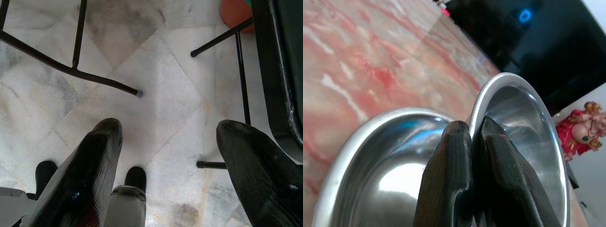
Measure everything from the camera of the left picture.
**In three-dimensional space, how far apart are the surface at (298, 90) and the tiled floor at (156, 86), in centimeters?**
Around 47.2 centimeters.

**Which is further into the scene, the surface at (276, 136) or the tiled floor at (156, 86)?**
The tiled floor at (156, 86).

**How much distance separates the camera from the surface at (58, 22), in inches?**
Around 29.9 inches.

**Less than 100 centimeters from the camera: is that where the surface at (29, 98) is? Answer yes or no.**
Yes.

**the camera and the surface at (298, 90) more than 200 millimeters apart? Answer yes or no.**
Yes.

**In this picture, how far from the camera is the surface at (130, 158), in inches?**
Around 25.3 inches.

